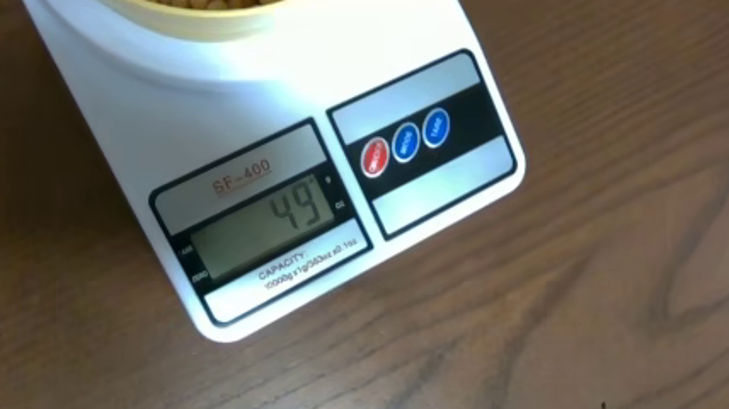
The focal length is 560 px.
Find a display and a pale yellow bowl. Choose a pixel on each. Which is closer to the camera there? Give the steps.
Display: at (254, 232), depth ~ 20.4 cm
Pale yellow bowl: at (198, 24), depth ~ 16.5 cm
Depths: 16.5 < 20.4
Closer: pale yellow bowl
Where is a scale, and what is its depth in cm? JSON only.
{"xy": [307, 142], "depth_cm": 20.7}
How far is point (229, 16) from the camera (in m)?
0.159
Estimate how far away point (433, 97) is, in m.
0.220
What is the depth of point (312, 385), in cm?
22.3
